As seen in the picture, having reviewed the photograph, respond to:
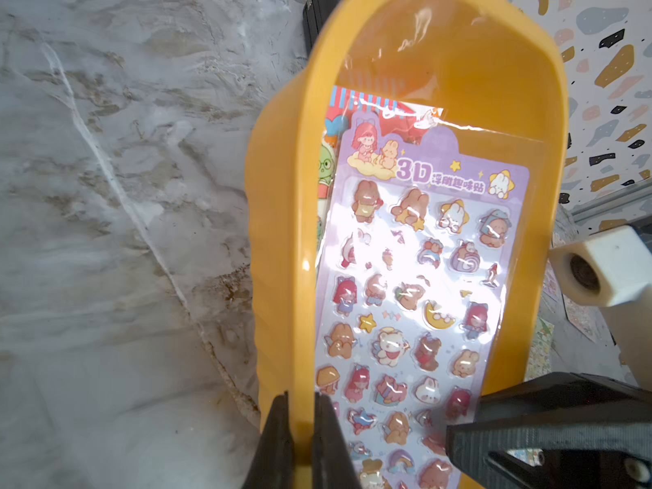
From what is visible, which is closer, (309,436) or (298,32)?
(309,436)

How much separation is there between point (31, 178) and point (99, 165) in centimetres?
3.5

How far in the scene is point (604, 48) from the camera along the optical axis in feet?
1.642

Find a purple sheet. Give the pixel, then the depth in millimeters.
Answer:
(417,296), 140 millimeters

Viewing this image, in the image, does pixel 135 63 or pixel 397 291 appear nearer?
pixel 397 291

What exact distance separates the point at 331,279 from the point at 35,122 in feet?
0.677

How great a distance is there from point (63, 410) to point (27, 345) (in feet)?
0.118

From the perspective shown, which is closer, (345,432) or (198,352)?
(345,432)

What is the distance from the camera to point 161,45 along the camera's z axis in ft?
0.762

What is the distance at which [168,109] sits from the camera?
215 mm

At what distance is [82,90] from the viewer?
0.597 ft

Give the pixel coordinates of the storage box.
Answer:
(280, 212)

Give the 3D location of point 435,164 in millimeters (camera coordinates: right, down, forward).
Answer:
(51, -35, 137)

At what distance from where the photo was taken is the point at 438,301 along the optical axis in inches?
5.62

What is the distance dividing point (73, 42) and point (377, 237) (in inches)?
9.98

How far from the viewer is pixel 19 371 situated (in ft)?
0.394

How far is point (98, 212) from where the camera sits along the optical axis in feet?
0.533

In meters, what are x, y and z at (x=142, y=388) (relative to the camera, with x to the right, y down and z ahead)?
(-0.105, 0.077, 0.145)

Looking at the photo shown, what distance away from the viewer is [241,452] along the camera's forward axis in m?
0.163
